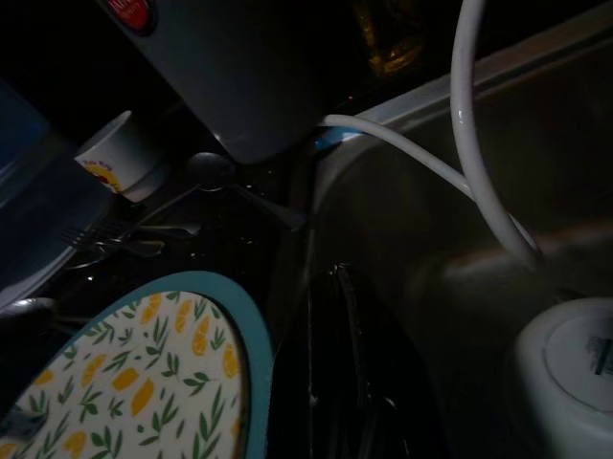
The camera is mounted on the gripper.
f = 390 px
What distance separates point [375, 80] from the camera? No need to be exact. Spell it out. Three hundred fifty-five millimetres
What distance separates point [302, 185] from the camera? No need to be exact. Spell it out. Three hundred thirty-one millimetres
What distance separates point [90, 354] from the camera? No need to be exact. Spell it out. Two hundred forty-three millimetres
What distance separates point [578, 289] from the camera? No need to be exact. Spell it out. Three hundred forty-five millimetres
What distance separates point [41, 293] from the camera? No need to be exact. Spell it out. Four hundred one millimetres
